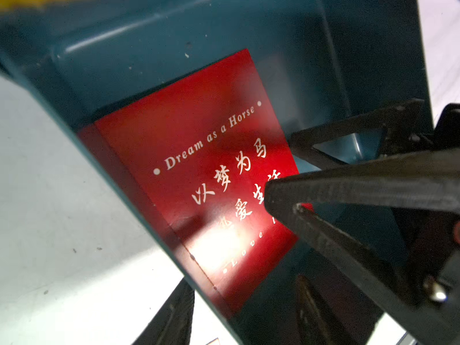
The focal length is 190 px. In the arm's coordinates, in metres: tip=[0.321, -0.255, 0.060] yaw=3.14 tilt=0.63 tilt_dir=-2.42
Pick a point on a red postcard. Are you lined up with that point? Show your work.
Red postcard: at (191, 149)
Going straight down, the gripper lands at: (214, 253)
Error right in the picture: about -0.013 m
Error up in the picture: about 0.062 m
Picture right, in the arm's axes = (cos(yaw), sin(yaw)) = (cos(3.14), sin(3.14)) = (-1.000, 0.002)
Picture up, in the arm's axes = (-sin(yaw), cos(yaw)) = (-0.002, -1.000)
Move = error right * picture right + error up * picture up = -0.013 * (-1.000, 0.002) + 0.062 * (-0.002, -1.000) = (0.013, -0.062) m
New position = tip + move = (0.321, -0.255) + (0.013, -0.062) = (0.334, -0.317) m
Length of the move = sqrt(0.013^2 + (-0.062)^2) = 0.063 m
Lined up (within 0.02 m)? 0.063 >= 0.02, so no
